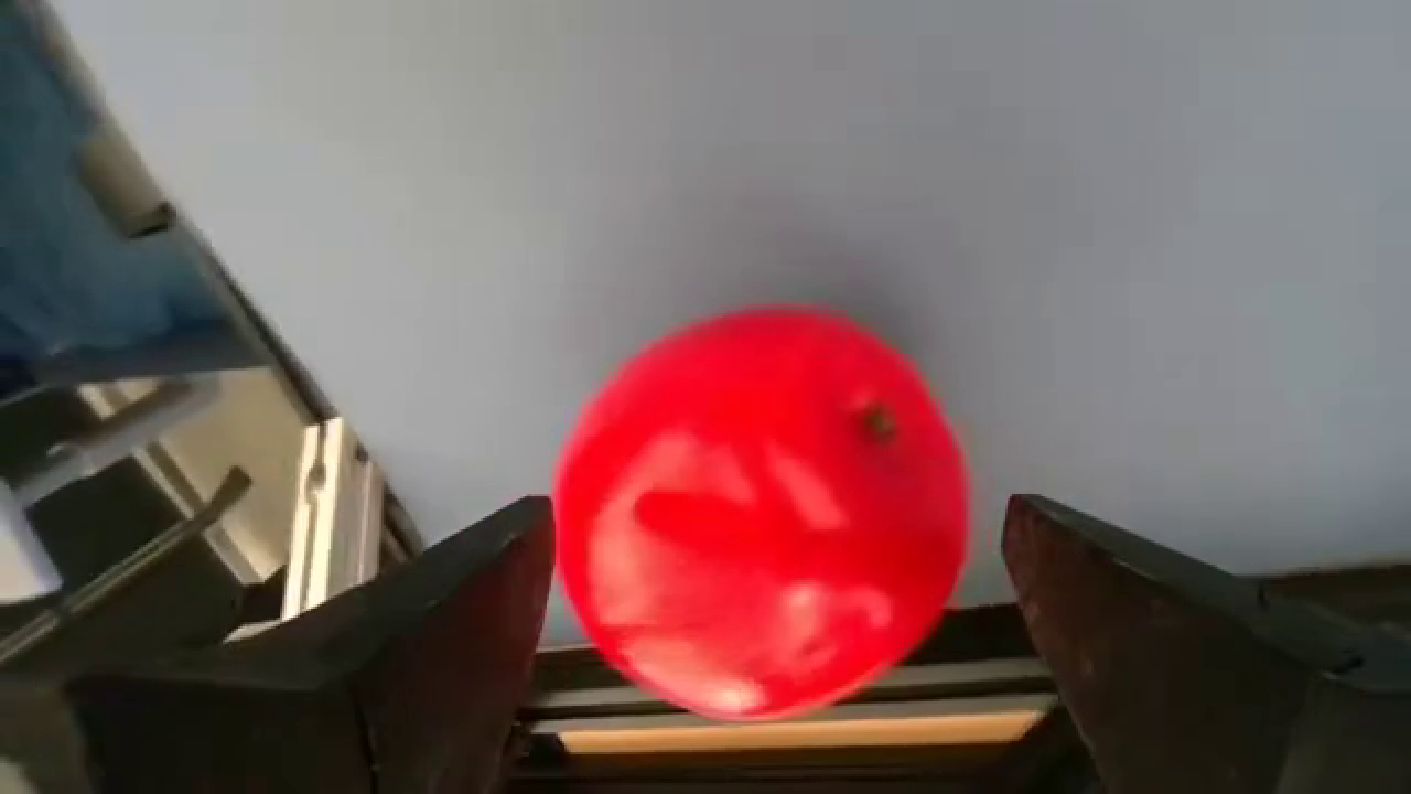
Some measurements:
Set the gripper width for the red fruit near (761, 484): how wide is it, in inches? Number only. 3.1
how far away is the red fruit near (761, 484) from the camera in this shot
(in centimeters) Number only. 12.3
